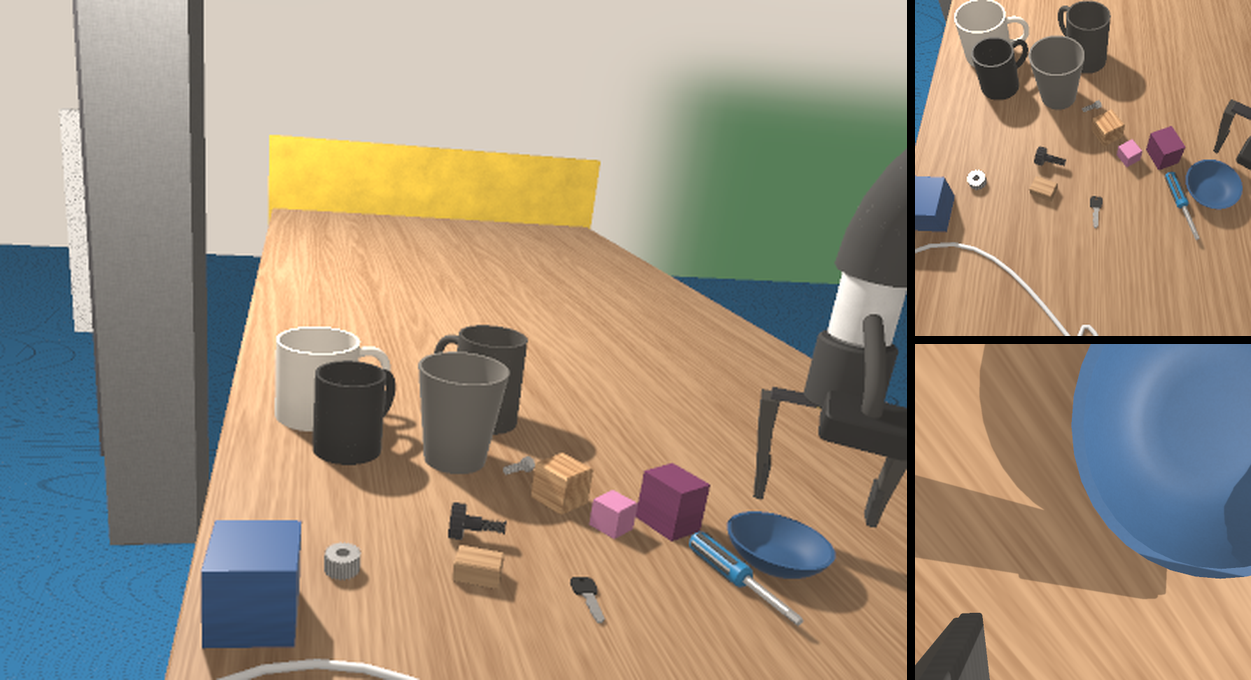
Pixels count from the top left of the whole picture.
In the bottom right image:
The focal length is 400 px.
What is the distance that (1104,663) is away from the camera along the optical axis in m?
0.146

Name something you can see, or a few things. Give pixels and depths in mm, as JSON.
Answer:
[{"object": "bowl", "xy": [1232, 447], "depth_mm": 119}]

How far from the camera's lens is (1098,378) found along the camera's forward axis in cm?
10.0

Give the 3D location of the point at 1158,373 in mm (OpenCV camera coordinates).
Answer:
(22, -40, 113)

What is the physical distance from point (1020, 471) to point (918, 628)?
0.067 m

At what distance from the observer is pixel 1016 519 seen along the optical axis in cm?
13.2

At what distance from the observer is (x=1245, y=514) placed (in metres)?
0.120

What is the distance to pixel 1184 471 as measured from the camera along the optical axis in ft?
0.399

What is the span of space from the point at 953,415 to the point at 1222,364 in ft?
0.265

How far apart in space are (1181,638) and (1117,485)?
2.59 inches

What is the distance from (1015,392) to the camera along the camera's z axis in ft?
0.397

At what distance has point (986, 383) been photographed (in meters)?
0.121

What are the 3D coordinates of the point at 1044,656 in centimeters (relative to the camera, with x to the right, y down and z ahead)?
(-1.4, 5.2, 14.6)

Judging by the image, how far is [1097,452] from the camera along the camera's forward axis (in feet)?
0.352
